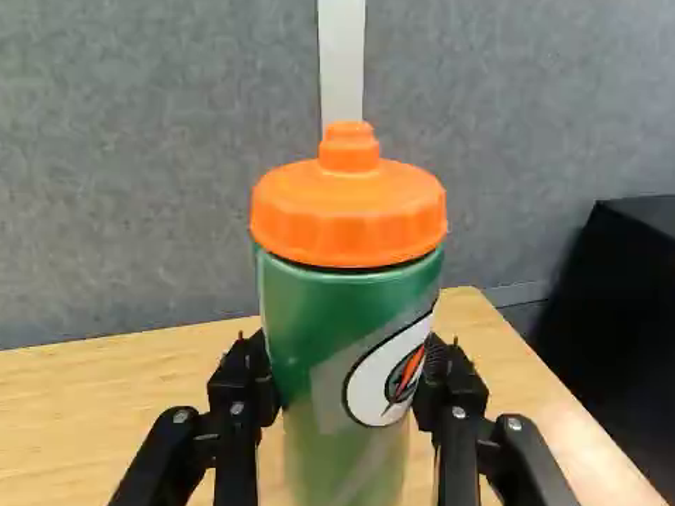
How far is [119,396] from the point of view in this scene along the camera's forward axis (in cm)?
30.1

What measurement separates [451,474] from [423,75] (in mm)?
342

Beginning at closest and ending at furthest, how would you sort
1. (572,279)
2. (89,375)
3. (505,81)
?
(89,375), (505,81), (572,279)

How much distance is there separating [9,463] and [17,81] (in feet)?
0.983

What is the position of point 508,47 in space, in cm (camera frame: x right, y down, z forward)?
(17.0, -20.5, 33.7)

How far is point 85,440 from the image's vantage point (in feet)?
0.877

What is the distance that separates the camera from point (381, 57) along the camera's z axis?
12.58 inches

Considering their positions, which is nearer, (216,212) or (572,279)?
(216,212)

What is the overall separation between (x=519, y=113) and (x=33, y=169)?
48.4cm

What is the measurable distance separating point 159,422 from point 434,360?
10.8cm

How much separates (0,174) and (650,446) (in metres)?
0.755

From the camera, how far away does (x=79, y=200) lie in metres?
0.324

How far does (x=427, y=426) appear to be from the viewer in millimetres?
133

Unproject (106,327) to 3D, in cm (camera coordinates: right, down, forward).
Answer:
(-26.9, 8.7, 39.2)

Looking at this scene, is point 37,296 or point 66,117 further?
point 37,296

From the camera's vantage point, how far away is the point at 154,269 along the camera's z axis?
37.1 centimetres

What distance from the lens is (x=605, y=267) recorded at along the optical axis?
427 mm

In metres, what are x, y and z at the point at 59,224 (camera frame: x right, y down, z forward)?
(-0.269, -0.027, 0.330)

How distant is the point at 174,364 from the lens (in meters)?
0.332

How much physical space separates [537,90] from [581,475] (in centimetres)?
36.9

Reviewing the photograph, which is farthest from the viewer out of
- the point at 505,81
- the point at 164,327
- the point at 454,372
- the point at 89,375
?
the point at 164,327

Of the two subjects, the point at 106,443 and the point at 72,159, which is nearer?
the point at 106,443

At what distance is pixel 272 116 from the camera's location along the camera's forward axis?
323 mm
